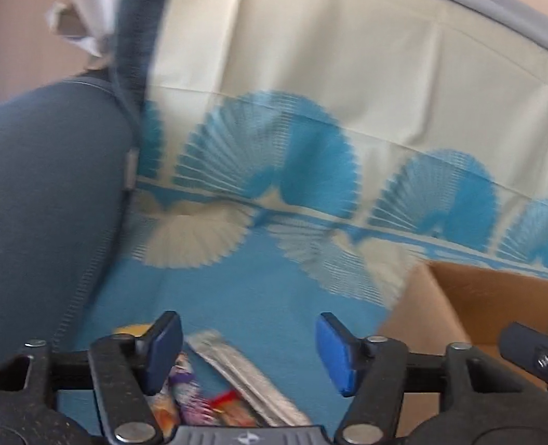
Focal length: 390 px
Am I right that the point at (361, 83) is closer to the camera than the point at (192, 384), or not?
no
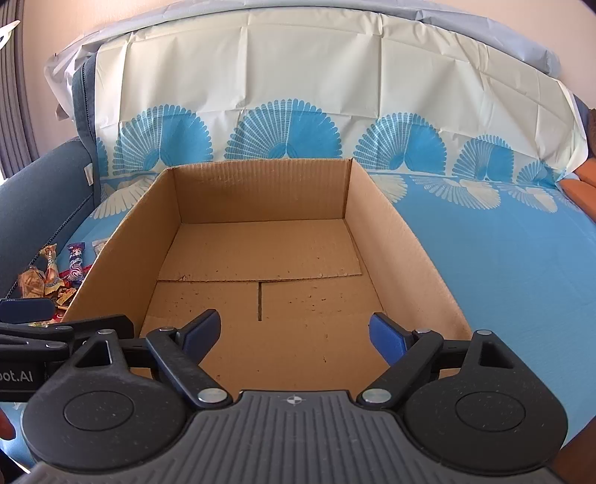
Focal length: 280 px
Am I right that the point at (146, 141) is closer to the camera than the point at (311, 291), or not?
no
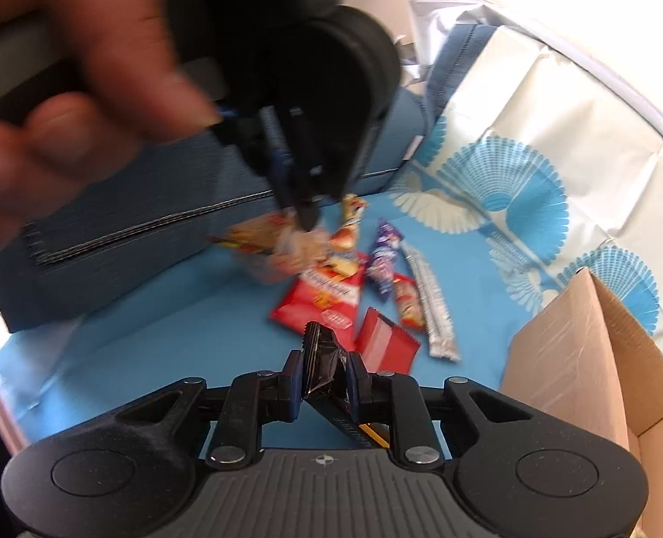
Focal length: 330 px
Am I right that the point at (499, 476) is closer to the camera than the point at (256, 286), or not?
yes
